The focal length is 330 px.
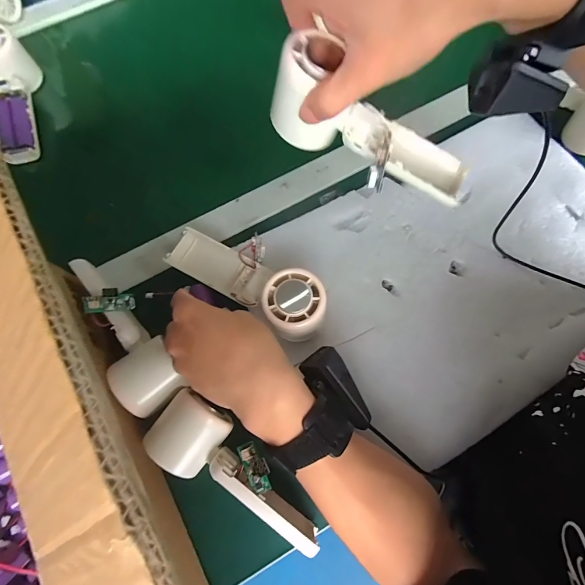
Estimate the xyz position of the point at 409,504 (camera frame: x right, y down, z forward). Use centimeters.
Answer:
(8.7, 15.7, 23.2)

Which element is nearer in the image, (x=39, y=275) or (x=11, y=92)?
(x=39, y=275)

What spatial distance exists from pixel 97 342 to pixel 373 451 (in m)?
0.255

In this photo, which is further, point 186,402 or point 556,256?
point 556,256

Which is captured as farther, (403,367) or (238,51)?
(238,51)

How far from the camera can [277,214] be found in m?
0.392

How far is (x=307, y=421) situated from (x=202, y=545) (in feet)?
0.556

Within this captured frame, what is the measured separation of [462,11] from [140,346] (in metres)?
0.320

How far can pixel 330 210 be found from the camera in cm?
37.6

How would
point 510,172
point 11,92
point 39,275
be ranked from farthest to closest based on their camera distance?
point 11,92
point 510,172
point 39,275

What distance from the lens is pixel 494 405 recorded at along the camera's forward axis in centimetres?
29.2

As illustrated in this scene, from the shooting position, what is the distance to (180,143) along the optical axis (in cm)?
87.7

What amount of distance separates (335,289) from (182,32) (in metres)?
0.668

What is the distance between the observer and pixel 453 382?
12.05 inches

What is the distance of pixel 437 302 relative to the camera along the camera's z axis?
0.337 metres

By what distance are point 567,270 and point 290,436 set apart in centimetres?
33.2

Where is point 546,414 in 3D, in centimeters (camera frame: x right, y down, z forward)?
(20.8, 10.1, 26.1)

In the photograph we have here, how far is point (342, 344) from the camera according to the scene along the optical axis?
1.058 ft

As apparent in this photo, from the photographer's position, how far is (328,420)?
0.712 feet

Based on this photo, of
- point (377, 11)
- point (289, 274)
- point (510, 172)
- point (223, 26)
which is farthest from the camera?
point (223, 26)

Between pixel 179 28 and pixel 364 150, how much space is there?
2.141 ft

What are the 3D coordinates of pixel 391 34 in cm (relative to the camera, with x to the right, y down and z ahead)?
(5.3, -13.8, 19.2)

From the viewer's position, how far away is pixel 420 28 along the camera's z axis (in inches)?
7.45
